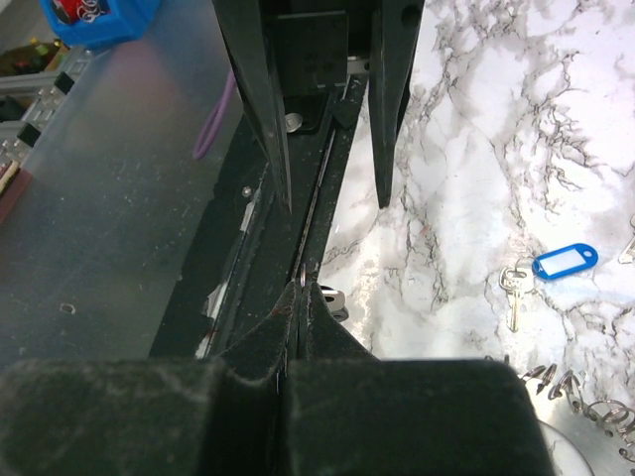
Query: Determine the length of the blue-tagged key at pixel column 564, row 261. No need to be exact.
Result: 5 cm
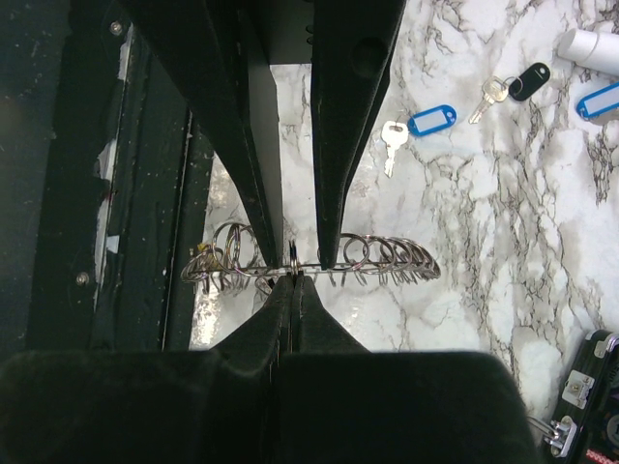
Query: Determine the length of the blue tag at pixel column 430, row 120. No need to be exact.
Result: 5 cm
